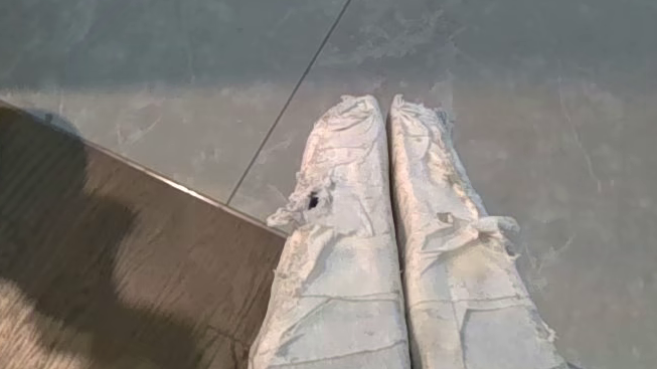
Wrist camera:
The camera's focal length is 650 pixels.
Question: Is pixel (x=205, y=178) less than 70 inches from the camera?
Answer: yes

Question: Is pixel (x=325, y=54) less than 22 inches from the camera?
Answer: no

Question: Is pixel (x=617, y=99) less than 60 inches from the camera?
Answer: yes

